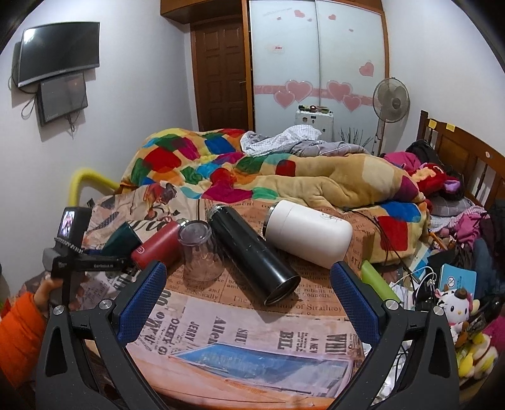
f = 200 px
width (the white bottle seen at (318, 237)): 7.9 centimetres
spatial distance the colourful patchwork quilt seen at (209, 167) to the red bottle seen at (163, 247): 60.9 centimetres
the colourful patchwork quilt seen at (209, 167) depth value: 85.7 centimetres
